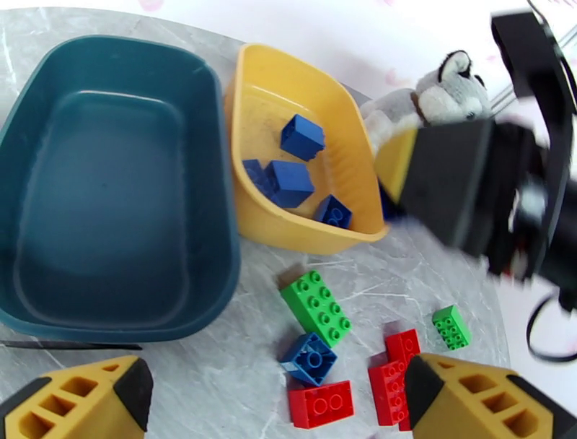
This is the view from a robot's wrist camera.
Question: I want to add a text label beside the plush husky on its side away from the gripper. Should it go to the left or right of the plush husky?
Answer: right

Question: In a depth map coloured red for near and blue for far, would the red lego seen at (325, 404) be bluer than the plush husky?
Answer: no

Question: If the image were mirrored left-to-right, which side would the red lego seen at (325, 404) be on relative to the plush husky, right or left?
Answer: right

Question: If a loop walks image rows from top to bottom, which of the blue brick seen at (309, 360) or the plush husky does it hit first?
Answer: the plush husky

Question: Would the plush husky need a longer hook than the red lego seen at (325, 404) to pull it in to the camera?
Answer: yes

